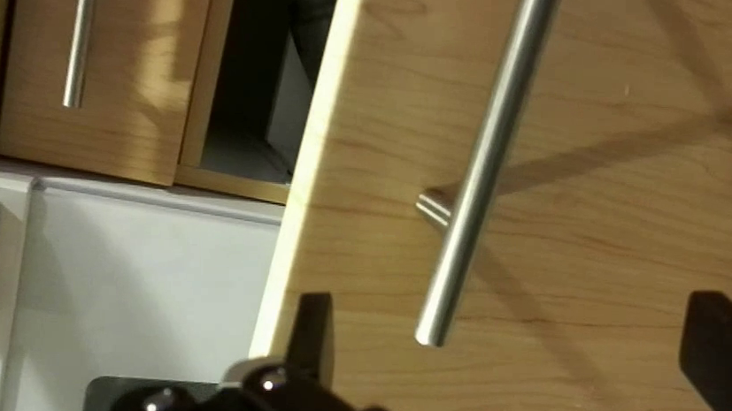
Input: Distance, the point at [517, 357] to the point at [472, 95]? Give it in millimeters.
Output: I get 114 mm.
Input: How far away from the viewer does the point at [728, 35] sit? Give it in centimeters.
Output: Depth: 26.0 cm.
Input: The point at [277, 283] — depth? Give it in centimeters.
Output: Somewhere near 22.4 cm.
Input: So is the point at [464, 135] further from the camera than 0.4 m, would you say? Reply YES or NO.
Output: NO
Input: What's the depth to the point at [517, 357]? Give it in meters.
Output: I'd say 0.268 m.
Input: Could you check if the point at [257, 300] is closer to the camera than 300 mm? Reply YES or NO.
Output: NO
